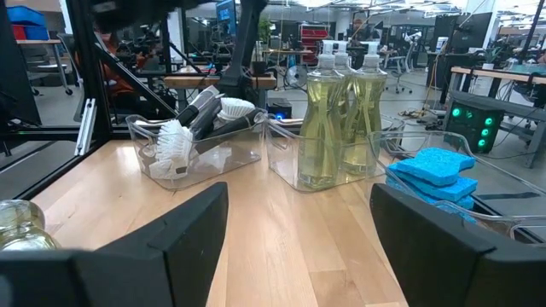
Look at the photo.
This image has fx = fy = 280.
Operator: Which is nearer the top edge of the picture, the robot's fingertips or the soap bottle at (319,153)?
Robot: the soap bottle at (319,153)
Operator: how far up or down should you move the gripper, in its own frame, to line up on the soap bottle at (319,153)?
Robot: down 11.3 cm
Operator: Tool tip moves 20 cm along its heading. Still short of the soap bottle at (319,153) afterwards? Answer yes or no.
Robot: yes
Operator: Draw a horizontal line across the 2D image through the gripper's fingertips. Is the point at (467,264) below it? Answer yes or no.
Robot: yes
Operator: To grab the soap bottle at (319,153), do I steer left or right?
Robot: right
